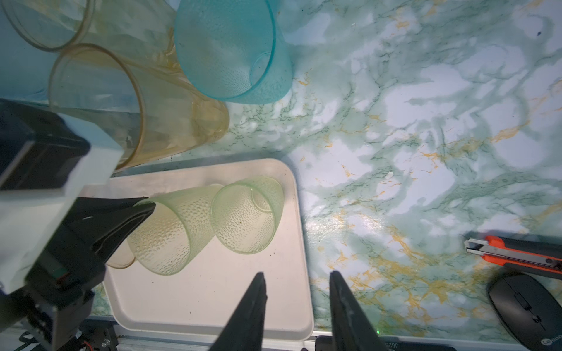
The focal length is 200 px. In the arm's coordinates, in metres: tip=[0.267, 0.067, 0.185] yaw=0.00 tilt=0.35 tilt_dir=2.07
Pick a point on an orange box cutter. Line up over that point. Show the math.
Orange box cutter: pixel (516, 254)
Going straight down, the gripper lands at: (316, 187)
Gap right in the picture ≈ 0.233 m
Gap up in the picture ≈ -0.064 m
Picture right, in the arm's axes = (cos(yaw), sin(yaw)) = (cos(0.00), sin(0.00)) = (1.000, 0.000)
Picture up, in the arm's axes = (-sin(yaw), cos(yaw)) = (0.000, 1.000)
Move = gap right × picture right + gap up × picture up = 0.233 × (1.000, 0.000) + (-0.064) × (0.000, 1.000) = (0.233, -0.064) m
Goal = tip + move = (0.267, 0.067) + (0.233, -0.064) = (0.500, 0.003) m
Length of the move = √(0.233² + (-0.064)²) = 0.242 m
Lined up before the move (within 0.02 m)? 0.242 ≥ 0.02, so no
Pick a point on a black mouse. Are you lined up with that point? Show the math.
Black mouse: pixel (529, 309)
Going straight down, the gripper lands at: (316, 187)
Gap right in the picture ≈ 0.243 m
Gap up in the picture ≈ -0.119 m
Picture right, in the arm's axes = (cos(yaw), sin(yaw)) = (cos(0.00), sin(0.00)) = (1.000, 0.000)
Picture up, in the arm's axes = (-sin(yaw), cos(yaw)) = (0.000, 1.000)
Move = gap right × picture right + gap up × picture up = 0.243 × (1.000, 0.000) + (-0.119) × (0.000, 1.000) = (0.243, -0.119) m
Goal = tip + move = (0.267, 0.067) + (0.243, -0.119) = (0.510, -0.052) m
Length of the move = √(0.243² + (-0.119)²) = 0.271 m
Lined up (within 0.02 m)? 0.271 ≥ 0.02, so no
